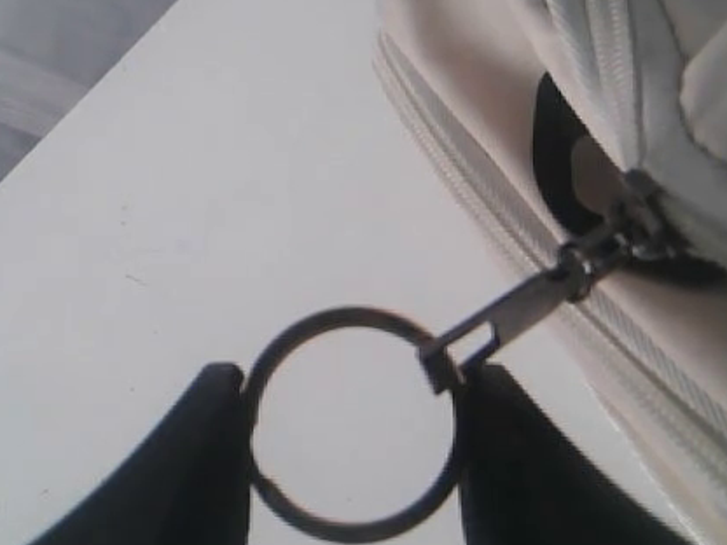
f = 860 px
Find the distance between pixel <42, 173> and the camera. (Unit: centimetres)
57 centimetres
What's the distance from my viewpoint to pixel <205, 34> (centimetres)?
51 centimetres
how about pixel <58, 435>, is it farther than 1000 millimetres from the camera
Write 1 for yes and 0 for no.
0
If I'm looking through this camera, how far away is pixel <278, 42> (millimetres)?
474 millimetres
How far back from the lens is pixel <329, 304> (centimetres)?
41 centimetres
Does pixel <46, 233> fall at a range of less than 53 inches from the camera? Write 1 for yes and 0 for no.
1
